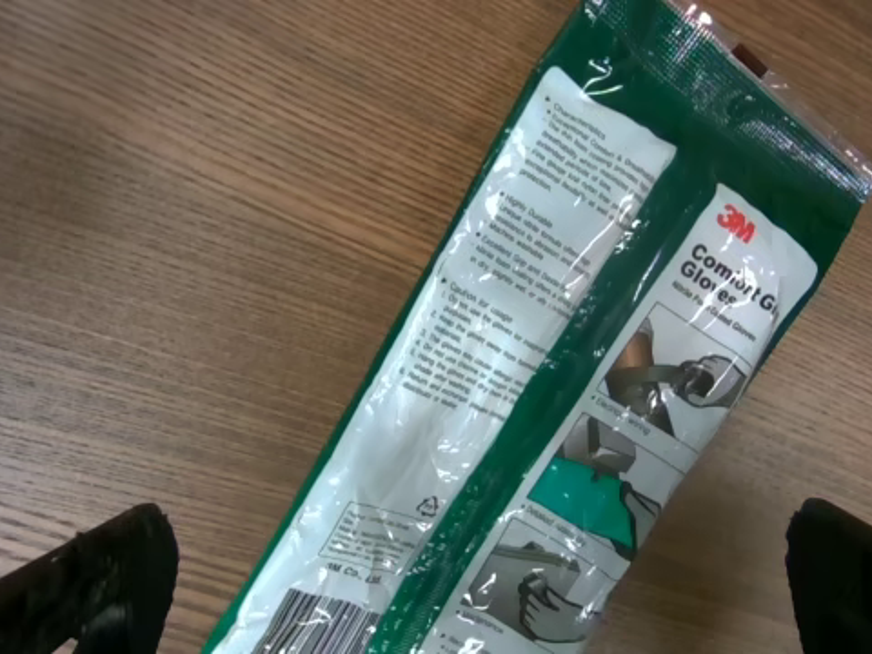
Which horizontal direction in the camera image points from the barcode toward the packet @ 653,224: right or left?
Answer:
right
Which side of the packet @ 653,224 would I tap, left or right as seen in the image, to move it farther from the barcode?
Answer:
left
